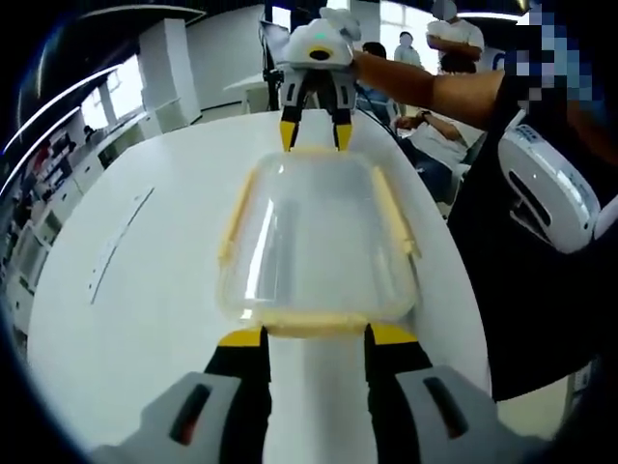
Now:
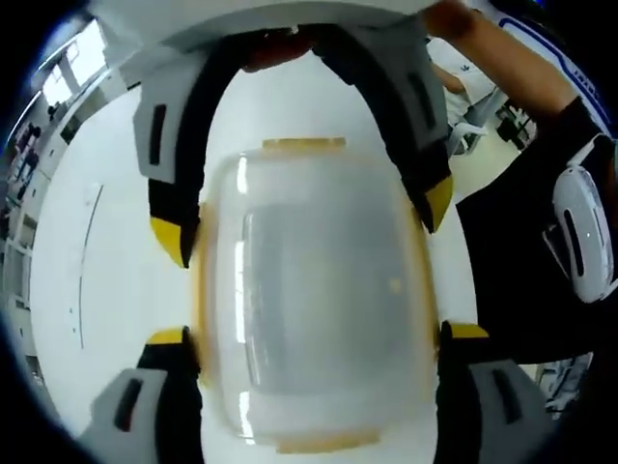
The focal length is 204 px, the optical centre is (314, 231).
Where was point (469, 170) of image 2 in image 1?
hidden
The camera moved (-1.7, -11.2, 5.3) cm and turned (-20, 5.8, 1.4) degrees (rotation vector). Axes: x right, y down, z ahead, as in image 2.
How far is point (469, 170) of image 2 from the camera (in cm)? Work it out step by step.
In image 1: hidden, so can't triangulate
Depth by eye ≈ 83.6 cm
